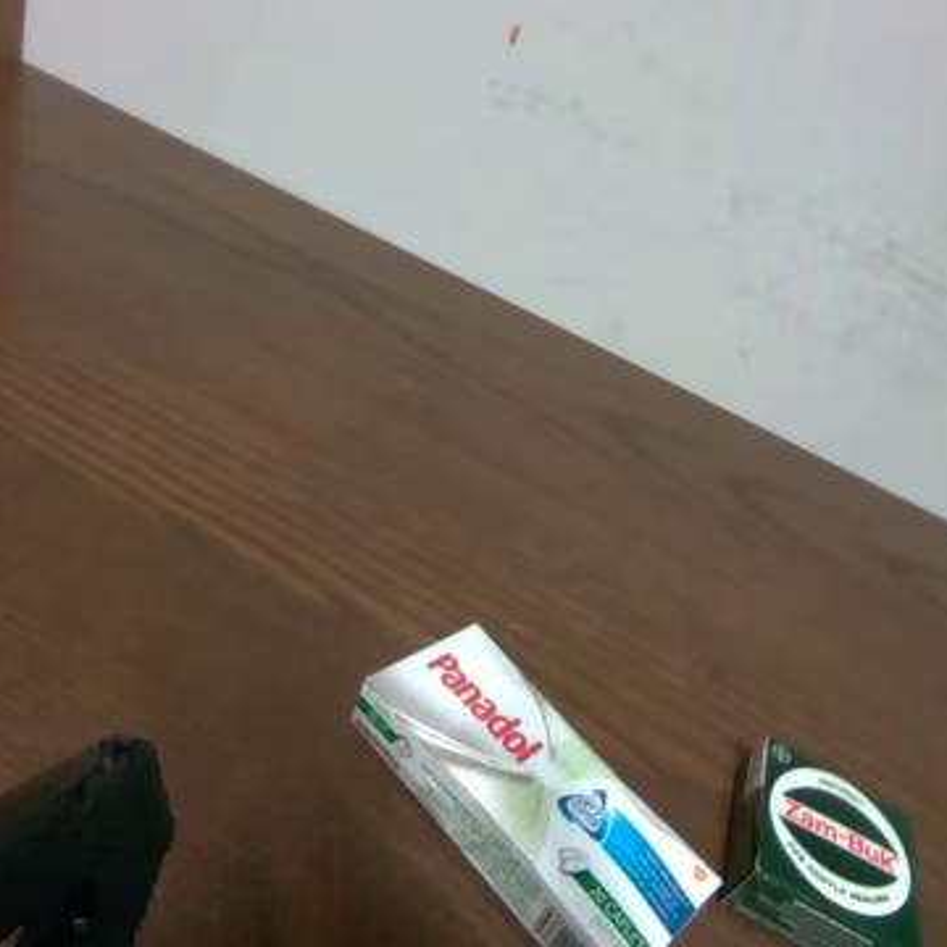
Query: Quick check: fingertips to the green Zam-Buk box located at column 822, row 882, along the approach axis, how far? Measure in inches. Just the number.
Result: 4.8
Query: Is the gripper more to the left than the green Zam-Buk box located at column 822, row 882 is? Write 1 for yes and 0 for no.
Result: 1
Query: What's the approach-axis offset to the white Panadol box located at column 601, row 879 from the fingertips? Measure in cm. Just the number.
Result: 9.8
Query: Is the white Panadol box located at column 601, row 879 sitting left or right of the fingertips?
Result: right
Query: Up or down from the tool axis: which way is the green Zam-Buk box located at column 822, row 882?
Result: down
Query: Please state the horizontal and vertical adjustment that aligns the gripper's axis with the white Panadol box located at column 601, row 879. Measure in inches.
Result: 0.6 to the right; 5.5 down
